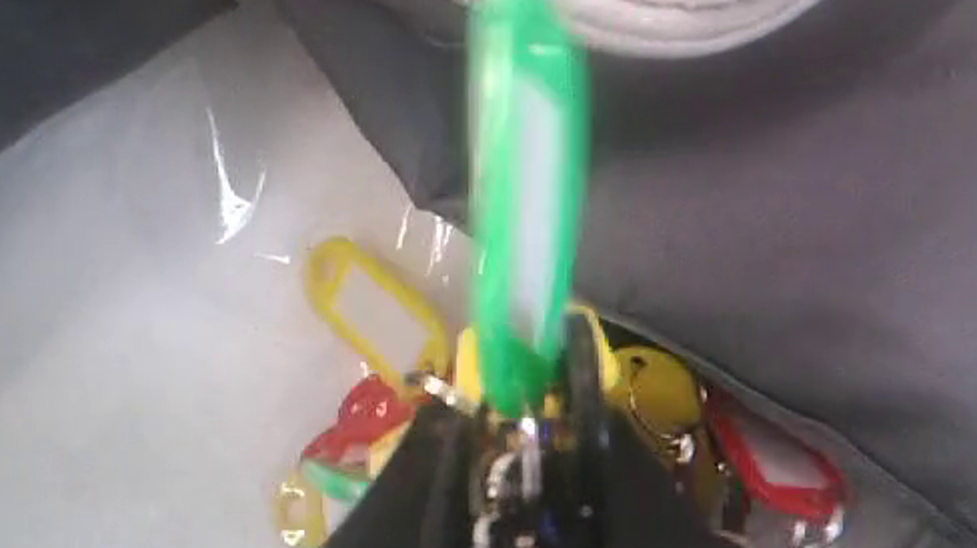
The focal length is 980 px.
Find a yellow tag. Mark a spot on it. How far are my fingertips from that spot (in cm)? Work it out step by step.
Where the fingertips would meet: pixel (523, 491), depth ≈ 12.0 cm
Yellow tag: pixel (373, 309), depth ≈ 23.3 cm
Ahead = object depth − fingertip depth = 23.3 − 12.0 = 11.3 cm
Right of the fingertips ≈ -3.4 cm
Down from the fingertips ≈ -1.1 cm
Total distance = √(ahead² + right² + down²) = √(11.3² + (-3.4)² + (-1.1)²) = 11.9 cm
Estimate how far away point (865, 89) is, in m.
0.193
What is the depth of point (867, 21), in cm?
19.1
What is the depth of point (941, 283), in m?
0.183
